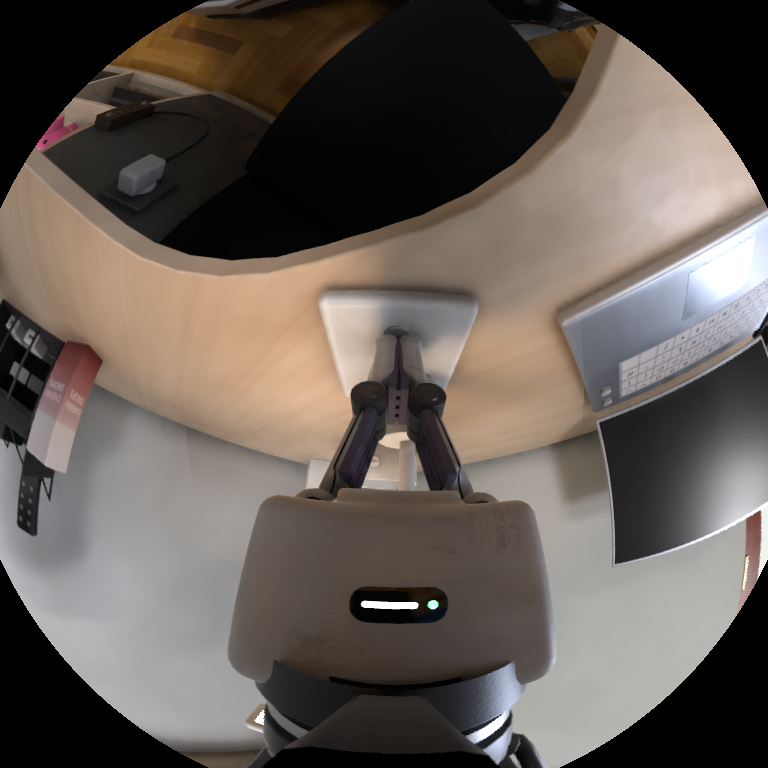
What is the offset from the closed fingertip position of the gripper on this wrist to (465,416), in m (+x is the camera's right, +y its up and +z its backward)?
(0.084, -0.045, -0.136)

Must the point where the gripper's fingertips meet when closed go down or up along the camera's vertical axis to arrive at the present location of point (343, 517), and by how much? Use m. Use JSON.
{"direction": "down", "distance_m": 0.038}

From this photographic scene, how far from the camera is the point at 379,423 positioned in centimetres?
10.6

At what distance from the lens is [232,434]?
399 millimetres

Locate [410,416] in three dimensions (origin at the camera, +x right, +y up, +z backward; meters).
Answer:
(0.011, -0.014, -0.106)

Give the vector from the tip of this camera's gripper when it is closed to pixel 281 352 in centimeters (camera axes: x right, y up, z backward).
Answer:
(-8.4, 1.5, -4.3)

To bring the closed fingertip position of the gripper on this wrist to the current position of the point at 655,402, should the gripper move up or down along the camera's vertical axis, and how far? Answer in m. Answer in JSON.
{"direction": "down", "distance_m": 0.030}

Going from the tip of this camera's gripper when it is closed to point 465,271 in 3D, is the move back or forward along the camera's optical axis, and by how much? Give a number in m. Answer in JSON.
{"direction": "back", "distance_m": 0.023}

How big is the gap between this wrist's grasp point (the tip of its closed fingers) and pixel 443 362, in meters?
0.04

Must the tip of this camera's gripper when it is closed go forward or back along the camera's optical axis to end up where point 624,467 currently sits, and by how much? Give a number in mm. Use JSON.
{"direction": "forward", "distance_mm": 57}

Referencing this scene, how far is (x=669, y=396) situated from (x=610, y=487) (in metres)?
0.13

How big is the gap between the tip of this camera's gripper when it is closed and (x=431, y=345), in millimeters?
28

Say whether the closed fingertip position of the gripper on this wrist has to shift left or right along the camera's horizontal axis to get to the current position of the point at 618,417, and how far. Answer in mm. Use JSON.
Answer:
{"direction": "right", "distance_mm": 273}

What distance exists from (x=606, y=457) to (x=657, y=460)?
7.2cm

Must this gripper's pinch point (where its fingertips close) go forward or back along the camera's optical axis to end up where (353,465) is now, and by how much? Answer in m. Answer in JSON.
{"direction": "back", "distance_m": 0.057}

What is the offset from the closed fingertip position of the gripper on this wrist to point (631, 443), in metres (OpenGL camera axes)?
(0.283, -0.079, -0.056)

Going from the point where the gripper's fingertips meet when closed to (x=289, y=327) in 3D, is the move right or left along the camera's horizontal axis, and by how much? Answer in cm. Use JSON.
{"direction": "left", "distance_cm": 6.9}

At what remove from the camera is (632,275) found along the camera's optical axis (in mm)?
86

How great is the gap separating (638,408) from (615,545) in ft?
0.56

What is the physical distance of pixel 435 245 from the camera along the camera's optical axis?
10.2 centimetres
